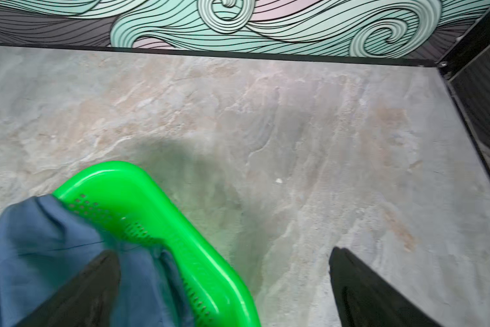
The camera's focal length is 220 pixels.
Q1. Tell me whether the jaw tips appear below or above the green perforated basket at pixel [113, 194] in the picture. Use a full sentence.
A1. The jaw tips appear below the green perforated basket at pixel [113, 194] in the picture.

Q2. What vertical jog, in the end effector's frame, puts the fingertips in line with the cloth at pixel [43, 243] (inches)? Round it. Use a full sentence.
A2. The TCP, moving up or down in gripper coordinates to center on the cloth at pixel [43, 243], needs to go 4 inches down.

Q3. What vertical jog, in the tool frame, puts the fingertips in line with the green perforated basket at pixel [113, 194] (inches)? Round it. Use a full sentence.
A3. For the arm to point straight at the green perforated basket at pixel [113, 194], its up/down shift in the tool frame is 4 inches down.

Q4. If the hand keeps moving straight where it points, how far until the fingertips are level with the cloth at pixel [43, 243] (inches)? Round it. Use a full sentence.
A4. Moving straight along its axis, the tool tip reaches the level of the cloth at pixel [43, 243] after 3 inches.

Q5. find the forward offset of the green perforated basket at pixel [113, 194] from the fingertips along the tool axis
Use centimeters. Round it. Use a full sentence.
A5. The remaining forward travel before the fingers are even with the green perforated basket at pixel [113, 194] is 15 centimeters.

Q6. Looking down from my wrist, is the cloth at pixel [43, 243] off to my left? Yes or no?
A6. yes

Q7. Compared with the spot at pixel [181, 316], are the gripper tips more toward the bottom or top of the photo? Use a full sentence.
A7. The gripper tips are nearer the top of the photo than the spot at pixel [181, 316].

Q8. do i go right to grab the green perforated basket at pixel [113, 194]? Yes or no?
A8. no

